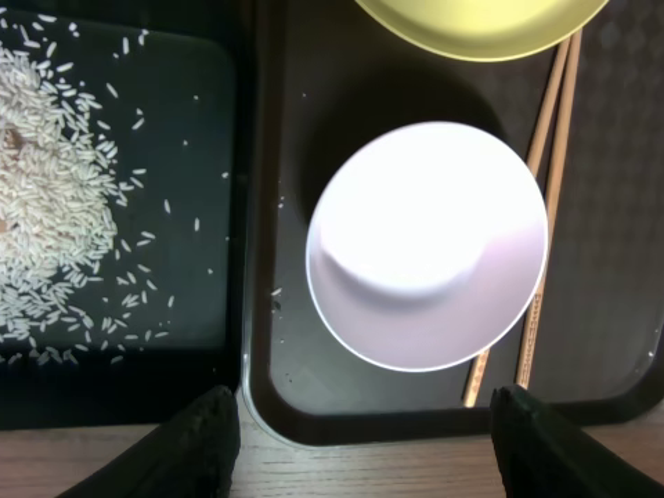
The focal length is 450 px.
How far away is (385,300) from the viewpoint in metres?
0.254

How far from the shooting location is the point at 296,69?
22.1 cm

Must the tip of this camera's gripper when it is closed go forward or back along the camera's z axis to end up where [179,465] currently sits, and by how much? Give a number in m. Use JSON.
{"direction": "back", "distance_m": 0.023}

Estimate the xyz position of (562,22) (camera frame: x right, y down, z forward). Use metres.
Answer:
(0.119, -0.117, 0.224)

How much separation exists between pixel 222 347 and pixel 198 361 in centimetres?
1.4

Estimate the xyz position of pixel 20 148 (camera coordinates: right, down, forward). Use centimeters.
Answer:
(-13.6, -4.4, 20.5)

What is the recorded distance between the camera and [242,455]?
273 millimetres

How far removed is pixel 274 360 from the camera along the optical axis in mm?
258

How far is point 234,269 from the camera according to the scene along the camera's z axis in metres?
0.240

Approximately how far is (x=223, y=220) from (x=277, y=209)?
2.8 centimetres

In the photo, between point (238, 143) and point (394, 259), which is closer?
point (238, 143)

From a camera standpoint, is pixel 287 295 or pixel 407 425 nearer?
pixel 287 295

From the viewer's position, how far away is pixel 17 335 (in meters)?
0.231

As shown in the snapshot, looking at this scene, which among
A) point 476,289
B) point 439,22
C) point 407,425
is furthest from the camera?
point 407,425

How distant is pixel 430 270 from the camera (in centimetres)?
25.6

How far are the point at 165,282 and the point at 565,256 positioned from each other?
23.5 centimetres

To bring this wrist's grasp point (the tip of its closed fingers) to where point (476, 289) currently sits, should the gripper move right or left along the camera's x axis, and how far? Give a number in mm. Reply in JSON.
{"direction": "right", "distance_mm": 76}

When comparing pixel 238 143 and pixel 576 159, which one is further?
pixel 576 159

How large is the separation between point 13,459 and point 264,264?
6.70 inches

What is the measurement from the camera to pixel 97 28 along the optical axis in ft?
0.669

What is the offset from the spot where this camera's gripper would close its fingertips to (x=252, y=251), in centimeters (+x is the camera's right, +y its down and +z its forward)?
(-4.6, -3.3, 13.8)

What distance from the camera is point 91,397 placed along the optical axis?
8.88 inches

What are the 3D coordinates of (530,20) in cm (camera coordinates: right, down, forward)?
(10.4, -12.0, 22.7)

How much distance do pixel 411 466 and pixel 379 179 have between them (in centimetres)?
19.4

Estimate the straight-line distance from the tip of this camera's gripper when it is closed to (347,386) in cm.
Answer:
18.2

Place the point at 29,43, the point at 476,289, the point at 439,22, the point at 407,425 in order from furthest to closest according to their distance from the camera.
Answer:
the point at 407,425 > the point at 476,289 > the point at 439,22 > the point at 29,43

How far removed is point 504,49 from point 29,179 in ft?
0.766
